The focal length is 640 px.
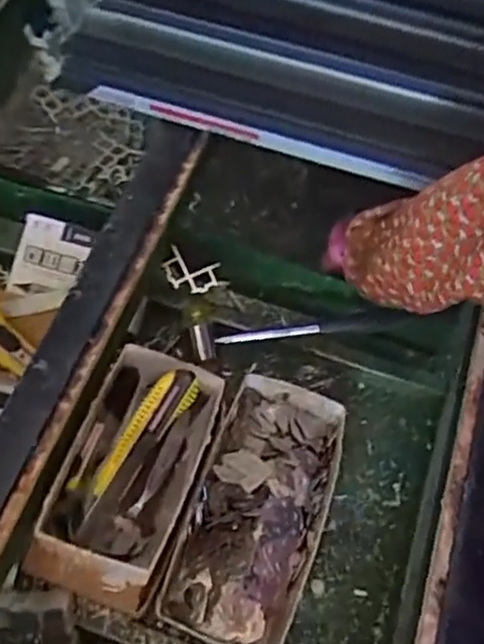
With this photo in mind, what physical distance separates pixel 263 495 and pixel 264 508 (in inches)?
0.49

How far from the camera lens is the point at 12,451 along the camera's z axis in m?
0.450

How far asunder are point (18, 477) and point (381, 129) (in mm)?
426

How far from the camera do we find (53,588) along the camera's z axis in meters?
0.510

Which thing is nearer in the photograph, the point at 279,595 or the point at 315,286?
the point at 279,595

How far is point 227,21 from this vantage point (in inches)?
23.85

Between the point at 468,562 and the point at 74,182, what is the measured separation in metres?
0.643

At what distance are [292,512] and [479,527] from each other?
0.626 feet

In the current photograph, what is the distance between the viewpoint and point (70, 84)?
0.612 m

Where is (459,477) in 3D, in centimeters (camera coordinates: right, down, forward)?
(15.9, 11.5, 46.9)

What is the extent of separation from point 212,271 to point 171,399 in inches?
8.92

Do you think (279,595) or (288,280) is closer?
(279,595)

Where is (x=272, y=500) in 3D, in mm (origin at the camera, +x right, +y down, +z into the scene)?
(29, 169, 592)

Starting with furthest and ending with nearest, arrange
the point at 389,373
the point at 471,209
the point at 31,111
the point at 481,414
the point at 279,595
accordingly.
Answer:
the point at 31,111 > the point at 389,373 > the point at 279,595 > the point at 481,414 > the point at 471,209

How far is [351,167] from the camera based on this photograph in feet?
1.935

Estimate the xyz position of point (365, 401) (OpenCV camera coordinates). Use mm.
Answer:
(131, 85, 677)

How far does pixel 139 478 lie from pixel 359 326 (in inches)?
10.92

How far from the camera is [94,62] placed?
0.586 metres

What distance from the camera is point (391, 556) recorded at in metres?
0.594

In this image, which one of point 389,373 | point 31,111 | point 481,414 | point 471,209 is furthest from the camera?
point 31,111

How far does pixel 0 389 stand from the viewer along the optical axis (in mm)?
563

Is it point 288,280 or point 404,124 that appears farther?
point 288,280

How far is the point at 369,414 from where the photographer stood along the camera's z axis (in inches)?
26.34
